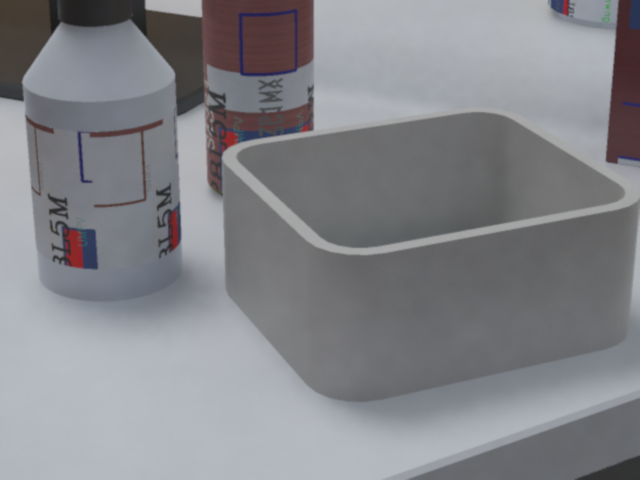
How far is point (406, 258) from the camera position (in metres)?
0.560

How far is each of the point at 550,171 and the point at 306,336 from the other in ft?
0.480

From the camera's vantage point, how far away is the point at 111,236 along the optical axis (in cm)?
64.4

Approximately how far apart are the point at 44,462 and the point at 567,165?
25.1 cm

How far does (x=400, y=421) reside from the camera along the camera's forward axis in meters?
0.566

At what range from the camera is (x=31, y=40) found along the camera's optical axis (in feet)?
3.172

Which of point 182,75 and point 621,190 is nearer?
point 621,190

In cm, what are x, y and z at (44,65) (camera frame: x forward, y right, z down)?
(63.1, -11.2, -7.1)

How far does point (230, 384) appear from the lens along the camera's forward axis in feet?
1.938

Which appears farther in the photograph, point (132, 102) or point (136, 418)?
point (132, 102)

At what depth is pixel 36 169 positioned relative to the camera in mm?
645

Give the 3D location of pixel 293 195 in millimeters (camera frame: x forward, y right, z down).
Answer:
(673, -11, -19)

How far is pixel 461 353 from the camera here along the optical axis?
587 mm

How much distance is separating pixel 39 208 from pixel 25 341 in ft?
0.202

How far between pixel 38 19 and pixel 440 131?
0.408m

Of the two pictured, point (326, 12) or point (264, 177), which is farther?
point (326, 12)

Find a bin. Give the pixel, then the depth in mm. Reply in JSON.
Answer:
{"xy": [435, 283], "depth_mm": 570}

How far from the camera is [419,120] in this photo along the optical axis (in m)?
0.685
